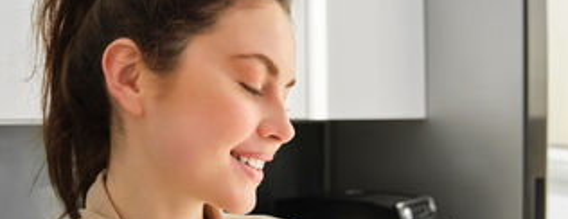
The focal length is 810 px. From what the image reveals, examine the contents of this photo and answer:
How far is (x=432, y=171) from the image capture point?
2212 mm

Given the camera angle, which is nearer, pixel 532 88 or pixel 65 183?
pixel 65 183

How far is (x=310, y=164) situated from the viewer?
7.75 feet

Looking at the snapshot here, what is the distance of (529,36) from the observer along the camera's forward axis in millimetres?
2069

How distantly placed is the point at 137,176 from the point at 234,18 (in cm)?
18

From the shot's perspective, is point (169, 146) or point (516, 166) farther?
point (516, 166)

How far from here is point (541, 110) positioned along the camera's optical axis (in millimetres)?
2058

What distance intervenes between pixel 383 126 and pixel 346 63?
0.44 meters

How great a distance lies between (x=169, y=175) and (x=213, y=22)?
6.0 inches

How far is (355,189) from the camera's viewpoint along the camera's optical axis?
235 centimetres

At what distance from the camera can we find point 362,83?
6.44 ft

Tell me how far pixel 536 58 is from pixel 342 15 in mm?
541

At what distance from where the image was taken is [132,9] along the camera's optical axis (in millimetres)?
791

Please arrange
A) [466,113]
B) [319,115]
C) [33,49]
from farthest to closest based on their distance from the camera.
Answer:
[466,113] > [319,115] > [33,49]

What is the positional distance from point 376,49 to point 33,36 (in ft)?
3.55

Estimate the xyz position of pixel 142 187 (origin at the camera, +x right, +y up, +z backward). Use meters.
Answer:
(-0.14, -0.08, -0.80)

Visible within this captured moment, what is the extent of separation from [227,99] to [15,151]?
0.88 meters

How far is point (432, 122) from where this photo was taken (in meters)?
2.22

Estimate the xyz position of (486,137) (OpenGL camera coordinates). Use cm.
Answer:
(52, -7, -212)

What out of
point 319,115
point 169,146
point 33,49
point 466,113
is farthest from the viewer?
point 466,113

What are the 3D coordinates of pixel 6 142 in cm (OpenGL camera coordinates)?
(-51, -6, -149)

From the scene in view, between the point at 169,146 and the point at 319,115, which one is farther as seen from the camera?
the point at 319,115

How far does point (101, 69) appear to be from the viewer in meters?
0.82
